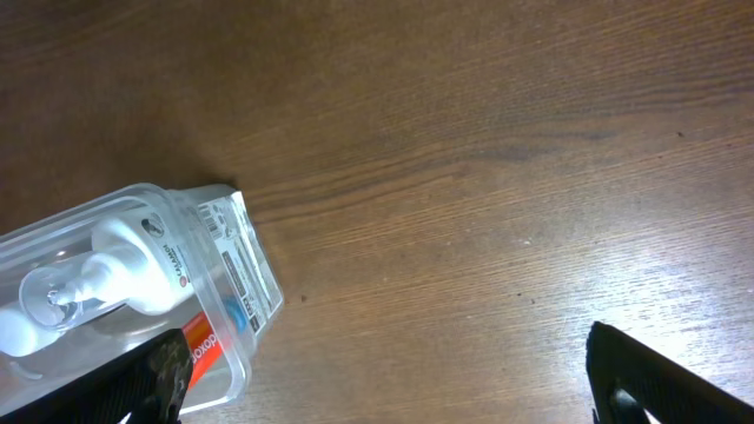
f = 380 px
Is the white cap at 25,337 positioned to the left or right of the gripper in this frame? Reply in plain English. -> Relative to the gripper, the white cap at 25,337 is on the left.
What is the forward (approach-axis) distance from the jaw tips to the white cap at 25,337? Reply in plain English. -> Depth-wise, along the approach, the white cap at 25,337 lies in front of the fingers by 8.2 centimetres.
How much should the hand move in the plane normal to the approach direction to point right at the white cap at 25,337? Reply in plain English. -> To line the gripper up with the white cap at 25,337 in its own frame, it should move 18.6 centimetres to the left and 7.4 centimetres down.
